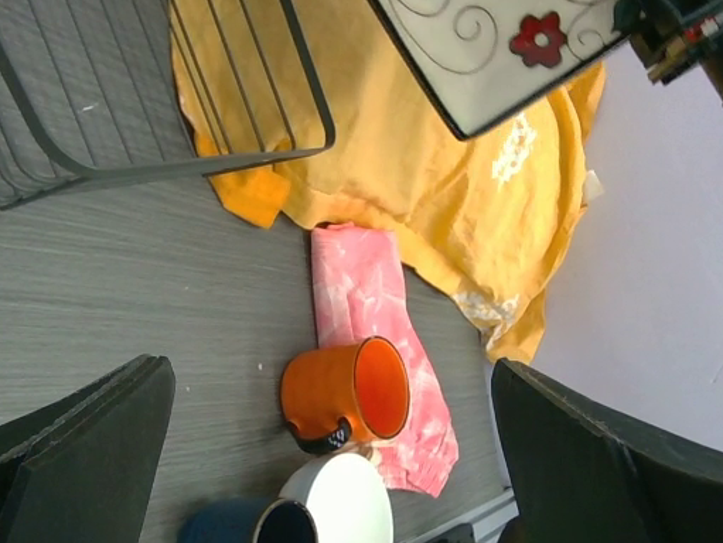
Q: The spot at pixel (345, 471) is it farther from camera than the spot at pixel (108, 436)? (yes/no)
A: Yes.
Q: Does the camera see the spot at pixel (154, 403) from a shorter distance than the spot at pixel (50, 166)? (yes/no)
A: Yes.
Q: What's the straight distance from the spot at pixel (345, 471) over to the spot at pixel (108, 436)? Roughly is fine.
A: 14 inches.
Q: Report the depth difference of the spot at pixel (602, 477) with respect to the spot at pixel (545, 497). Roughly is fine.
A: -1 inch.
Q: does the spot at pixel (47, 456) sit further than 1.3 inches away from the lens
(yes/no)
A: Yes.
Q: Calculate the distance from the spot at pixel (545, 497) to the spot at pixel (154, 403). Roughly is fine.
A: 4 inches.
